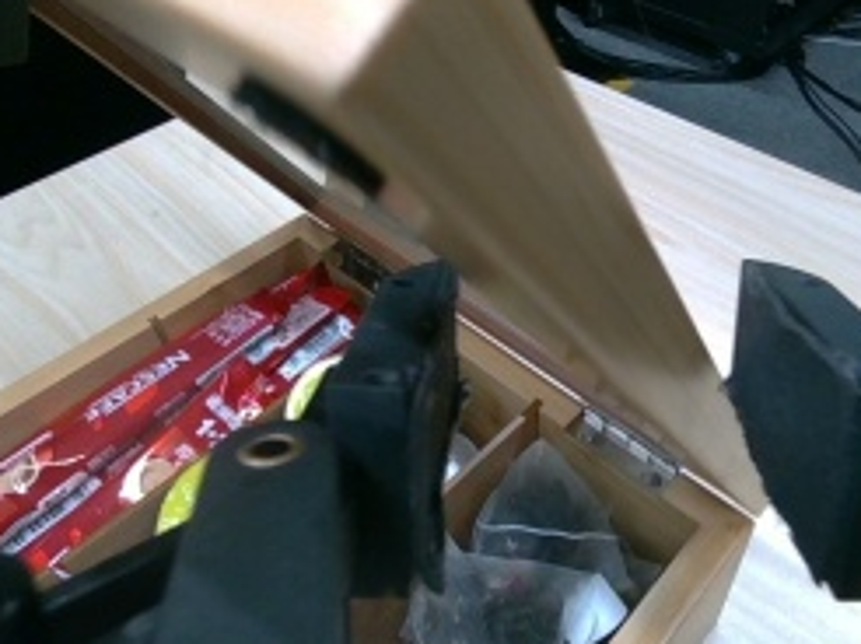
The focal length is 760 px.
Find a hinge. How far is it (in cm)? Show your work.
Position in the image: (617, 442)
Edge pixels: (581, 419), (671, 479)
Size in the image = sqrt((671 - 581)**2 + (479 - 419)**2) = 108 px
Actual size ~ 3.5 cm
Distance = focal length * actual size / size in the image = 760 * 3.5 / 108 = 24.6 cm
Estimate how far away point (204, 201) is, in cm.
46.8
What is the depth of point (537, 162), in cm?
5.9
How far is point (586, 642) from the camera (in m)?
0.220
